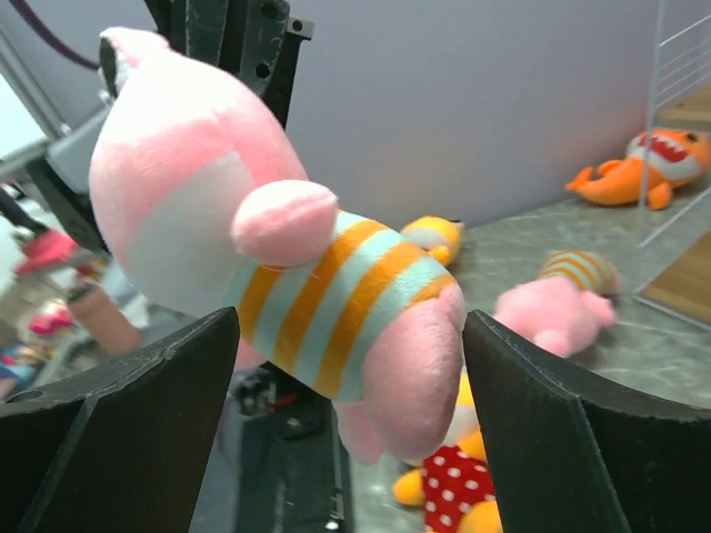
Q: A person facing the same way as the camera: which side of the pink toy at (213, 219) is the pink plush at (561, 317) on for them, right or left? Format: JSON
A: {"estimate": "right"}
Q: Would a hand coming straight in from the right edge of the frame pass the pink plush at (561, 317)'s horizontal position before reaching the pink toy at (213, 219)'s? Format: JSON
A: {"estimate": "yes"}
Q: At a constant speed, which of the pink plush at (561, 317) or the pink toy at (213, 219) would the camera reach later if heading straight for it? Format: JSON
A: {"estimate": "the pink plush"}
